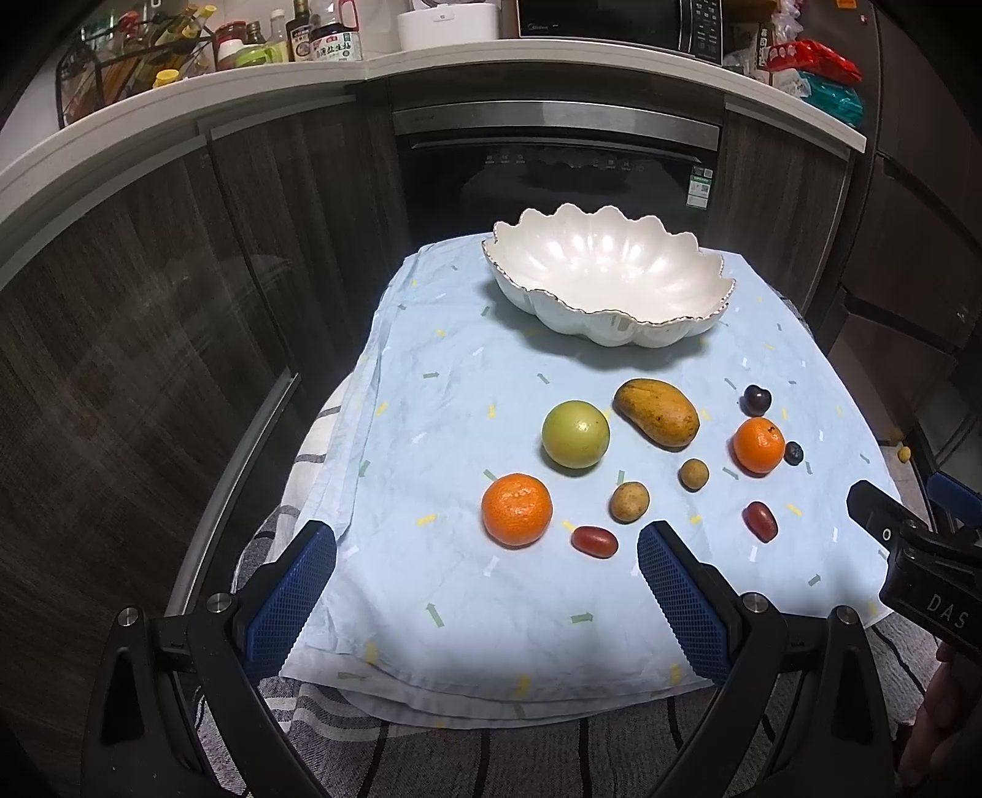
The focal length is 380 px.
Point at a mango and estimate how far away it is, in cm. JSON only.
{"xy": [657, 411], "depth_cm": 26.8}
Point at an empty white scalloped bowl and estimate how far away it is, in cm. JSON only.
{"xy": [614, 270], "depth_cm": 45.5}
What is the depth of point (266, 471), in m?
0.41
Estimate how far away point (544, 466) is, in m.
0.28
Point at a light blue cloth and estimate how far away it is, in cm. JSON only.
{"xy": [466, 589], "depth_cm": 21.8}
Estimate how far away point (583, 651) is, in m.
0.19
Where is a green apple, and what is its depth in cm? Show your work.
Pixel: (576, 434)
Edge pixels: (541, 435), (610, 435)
Apparent size = 610 - 541 = 69 px
Real size ~ 4.7 cm
Distance from the camera = focal length * real size / apparent size = 380 * 4.7 / 69 = 25.9 cm
